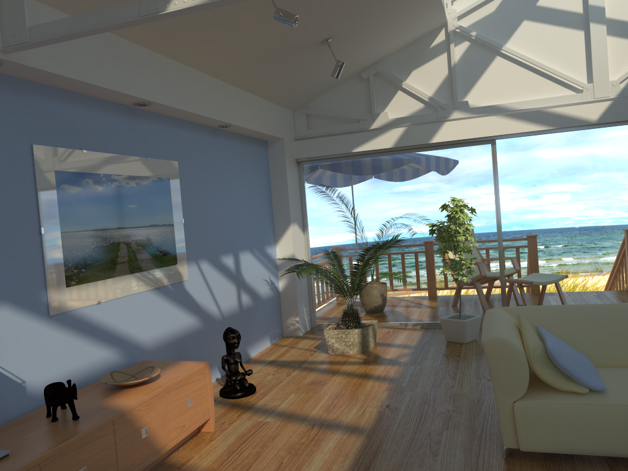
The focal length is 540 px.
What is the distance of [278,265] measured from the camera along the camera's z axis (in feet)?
20.0

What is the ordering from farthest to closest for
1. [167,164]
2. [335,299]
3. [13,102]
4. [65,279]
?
[335,299] > [167,164] > [65,279] > [13,102]

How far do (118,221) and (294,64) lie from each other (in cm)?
235

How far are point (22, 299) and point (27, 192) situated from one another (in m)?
0.56

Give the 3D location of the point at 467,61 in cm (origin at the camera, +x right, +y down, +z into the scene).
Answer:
(161, -182, 571)

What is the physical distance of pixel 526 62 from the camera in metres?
5.53

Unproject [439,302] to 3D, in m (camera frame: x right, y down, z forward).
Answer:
(1.38, 0.73, 5.98)

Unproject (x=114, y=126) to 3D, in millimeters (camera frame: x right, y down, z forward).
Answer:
(-1320, -726, 3608)

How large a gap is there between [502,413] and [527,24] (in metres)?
4.24

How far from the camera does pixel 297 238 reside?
6.19m

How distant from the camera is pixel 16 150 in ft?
9.35

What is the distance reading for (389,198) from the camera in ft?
19.9

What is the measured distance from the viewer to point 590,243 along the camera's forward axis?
1136 centimetres

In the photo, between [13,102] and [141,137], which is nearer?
[13,102]

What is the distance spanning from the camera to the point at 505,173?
465 inches

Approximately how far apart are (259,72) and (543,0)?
2992mm

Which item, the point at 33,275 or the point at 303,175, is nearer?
the point at 33,275

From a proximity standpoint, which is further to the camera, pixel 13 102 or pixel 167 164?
pixel 167 164

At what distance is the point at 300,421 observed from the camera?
11.7 ft

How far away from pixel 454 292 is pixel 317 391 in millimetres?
2394

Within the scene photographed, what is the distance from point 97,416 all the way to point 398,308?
402cm

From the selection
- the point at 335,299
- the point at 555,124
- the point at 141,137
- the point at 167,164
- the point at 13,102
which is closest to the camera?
the point at 13,102

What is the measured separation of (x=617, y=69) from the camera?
5278mm
